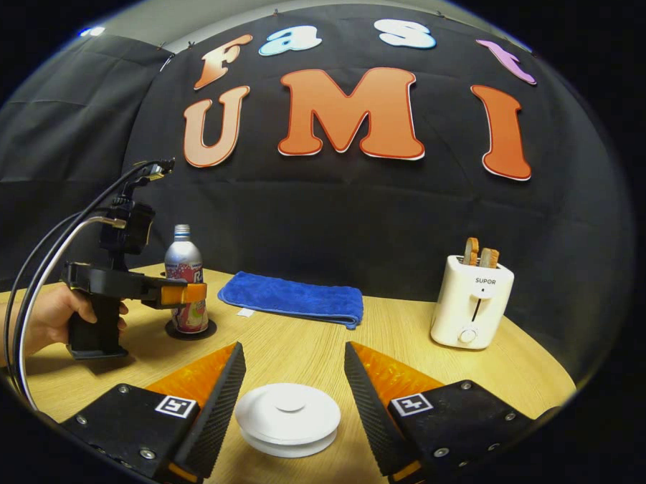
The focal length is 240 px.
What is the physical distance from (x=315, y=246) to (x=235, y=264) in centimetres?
26.9

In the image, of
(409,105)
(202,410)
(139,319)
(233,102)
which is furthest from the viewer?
(233,102)

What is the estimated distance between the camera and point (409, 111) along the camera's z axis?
45.7 cm

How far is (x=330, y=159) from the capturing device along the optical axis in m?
0.541

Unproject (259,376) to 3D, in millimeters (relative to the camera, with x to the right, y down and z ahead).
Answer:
(-80, 208, 252)

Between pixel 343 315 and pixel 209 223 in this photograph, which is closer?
pixel 343 315

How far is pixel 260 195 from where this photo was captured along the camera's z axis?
1.985ft

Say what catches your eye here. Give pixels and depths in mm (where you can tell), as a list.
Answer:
- wooden table [404, 349]: 341 mm
- white teacup lid [287, 412]
- bottle [183, 270]: 287 mm
- white toaster [472, 302]: 305 mm
- coaster [181, 335]: 309 mm
- folded blue towel [294, 298]: 505 mm

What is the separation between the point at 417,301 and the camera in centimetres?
56.7

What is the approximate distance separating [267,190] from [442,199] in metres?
0.454

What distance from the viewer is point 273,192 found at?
0.596 metres

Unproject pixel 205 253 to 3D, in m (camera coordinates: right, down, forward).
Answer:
(-0.391, 0.041, 0.693)

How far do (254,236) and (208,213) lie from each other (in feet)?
0.628

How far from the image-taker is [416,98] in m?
0.441

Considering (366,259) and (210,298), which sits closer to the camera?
(210,298)

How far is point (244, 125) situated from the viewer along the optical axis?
1.886ft

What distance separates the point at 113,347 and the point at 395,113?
2.439 ft

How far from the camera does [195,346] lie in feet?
0.949
